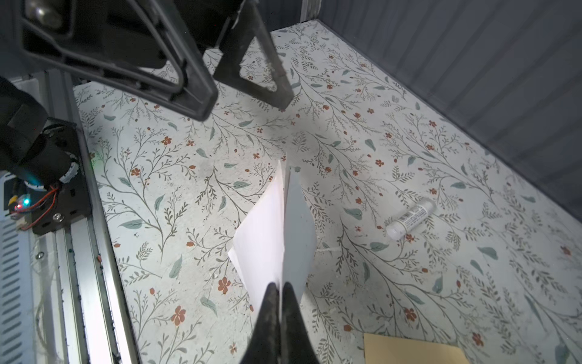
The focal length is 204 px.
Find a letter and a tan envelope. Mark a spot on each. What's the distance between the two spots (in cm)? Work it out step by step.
Letter: pixel (267, 233), depth ≈ 11.3 cm
Tan envelope: pixel (409, 350), depth ≈ 26.6 cm
Difference across the image ≈ 25.3 cm
Depth difference = 26.6 - 11.3 = 15.3 cm
Straight-line distance = √(difference across the image² + depth difference²) = √(25.3² + 15.3²) = 29.6 cm
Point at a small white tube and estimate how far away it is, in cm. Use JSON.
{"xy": [409, 218], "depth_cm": 33.1}
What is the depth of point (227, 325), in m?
0.265
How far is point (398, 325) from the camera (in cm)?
27.9
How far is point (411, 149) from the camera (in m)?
0.440
